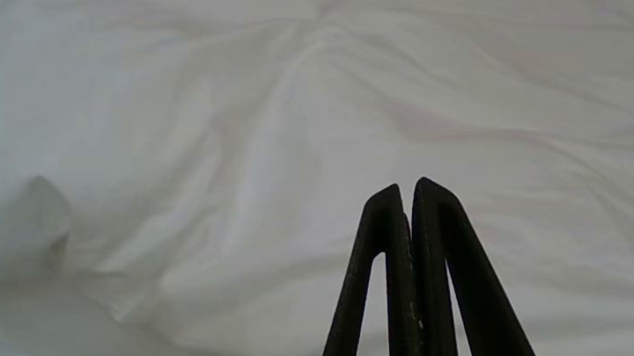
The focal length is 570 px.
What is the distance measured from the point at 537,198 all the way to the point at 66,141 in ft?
1.08

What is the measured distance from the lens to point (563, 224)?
409mm

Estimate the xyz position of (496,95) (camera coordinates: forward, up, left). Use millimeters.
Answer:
(512, 74, -162)

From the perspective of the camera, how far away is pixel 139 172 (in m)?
0.37

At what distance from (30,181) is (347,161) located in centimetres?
19.8

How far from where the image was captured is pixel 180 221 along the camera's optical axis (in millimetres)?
386

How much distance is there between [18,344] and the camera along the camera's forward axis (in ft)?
1.89

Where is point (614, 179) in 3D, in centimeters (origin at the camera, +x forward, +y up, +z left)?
(47.8, -0.1, -25.8)

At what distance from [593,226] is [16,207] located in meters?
0.40

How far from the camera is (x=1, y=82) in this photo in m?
0.38

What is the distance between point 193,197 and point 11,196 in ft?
0.35

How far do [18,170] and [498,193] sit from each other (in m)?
0.32

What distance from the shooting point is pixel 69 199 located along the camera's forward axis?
0.35 meters

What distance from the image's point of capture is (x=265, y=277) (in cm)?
36.9

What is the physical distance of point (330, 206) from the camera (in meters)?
0.38

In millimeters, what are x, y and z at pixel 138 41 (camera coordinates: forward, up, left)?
(409, 92, 121)

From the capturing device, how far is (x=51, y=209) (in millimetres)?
365

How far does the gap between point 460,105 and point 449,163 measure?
81 millimetres
